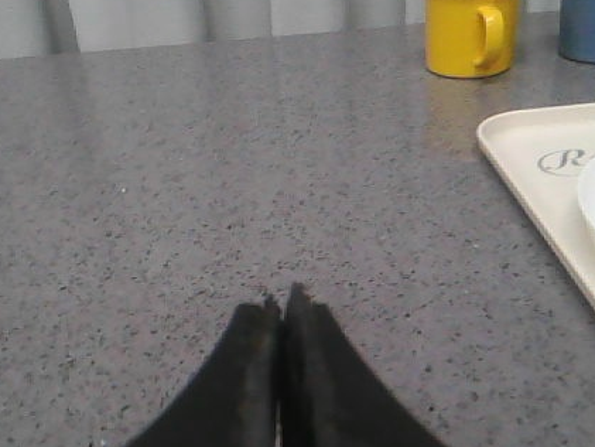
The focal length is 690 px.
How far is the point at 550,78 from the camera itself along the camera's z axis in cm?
52.9

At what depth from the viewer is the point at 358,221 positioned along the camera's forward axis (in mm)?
363

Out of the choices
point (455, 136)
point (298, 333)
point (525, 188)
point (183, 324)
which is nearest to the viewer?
point (298, 333)

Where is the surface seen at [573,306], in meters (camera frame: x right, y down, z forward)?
(0.113, 0.034, 0.291)

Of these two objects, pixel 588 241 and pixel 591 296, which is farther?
pixel 588 241

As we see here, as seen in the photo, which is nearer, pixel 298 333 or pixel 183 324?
pixel 298 333

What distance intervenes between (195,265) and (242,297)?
39 millimetres

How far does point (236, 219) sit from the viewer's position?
1.229 ft

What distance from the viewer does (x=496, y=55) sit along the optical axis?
515 mm

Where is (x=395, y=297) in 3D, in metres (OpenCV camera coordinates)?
(0.042, 0.032, 0.304)

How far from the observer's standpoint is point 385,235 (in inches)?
13.73

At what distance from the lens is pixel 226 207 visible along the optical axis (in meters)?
0.388

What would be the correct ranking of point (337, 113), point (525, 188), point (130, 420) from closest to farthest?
point (130, 420), point (525, 188), point (337, 113)

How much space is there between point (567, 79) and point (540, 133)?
11.4cm

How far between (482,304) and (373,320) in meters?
0.047

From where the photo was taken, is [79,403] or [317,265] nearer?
[79,403]

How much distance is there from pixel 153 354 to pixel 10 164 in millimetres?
245

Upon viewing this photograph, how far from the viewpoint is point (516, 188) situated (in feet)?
1.168

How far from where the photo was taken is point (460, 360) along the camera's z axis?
0.879ft

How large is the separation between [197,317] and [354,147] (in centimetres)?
18.7

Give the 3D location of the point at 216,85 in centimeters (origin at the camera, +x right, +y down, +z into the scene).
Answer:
(-6.8, -11.6, 58.0)

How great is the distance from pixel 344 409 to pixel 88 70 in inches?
24.44

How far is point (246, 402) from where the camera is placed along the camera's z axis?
0.085 meters
